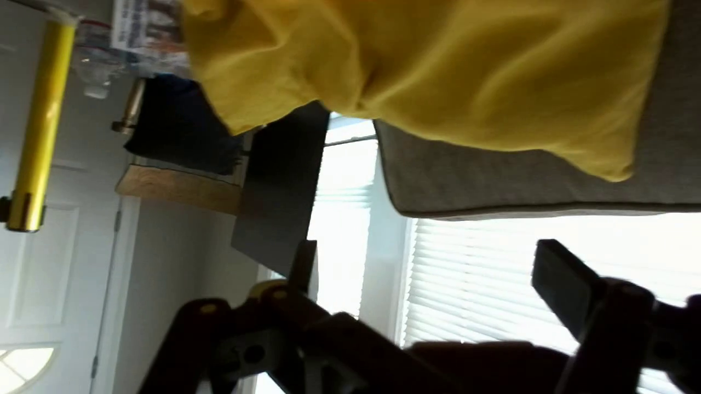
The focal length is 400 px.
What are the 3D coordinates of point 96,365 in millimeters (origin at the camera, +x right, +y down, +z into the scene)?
(-1455, 938, 2272)

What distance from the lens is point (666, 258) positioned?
2.290 feet

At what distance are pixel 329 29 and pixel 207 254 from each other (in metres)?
2.563

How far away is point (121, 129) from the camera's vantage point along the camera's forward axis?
1.391 m

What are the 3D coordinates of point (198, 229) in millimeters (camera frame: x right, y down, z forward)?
(-986, 188, 2541)

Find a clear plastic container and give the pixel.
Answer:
(95, 70)

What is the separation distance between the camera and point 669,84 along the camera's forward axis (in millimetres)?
252

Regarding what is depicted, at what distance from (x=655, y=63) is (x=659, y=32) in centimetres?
2.0

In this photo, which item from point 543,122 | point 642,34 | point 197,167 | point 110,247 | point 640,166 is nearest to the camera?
point 642,34

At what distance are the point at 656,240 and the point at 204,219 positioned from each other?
2.366 meters

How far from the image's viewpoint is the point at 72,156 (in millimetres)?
2028

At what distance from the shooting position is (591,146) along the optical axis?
0.266 meters

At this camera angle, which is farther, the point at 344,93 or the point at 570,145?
the point at 344,93

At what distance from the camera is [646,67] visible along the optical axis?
0.771 feet

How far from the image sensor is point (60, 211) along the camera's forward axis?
204.0cm

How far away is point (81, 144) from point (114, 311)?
37.23 inches

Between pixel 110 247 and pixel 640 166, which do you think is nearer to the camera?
pixel 640 166

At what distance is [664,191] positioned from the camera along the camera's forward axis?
0.961ft
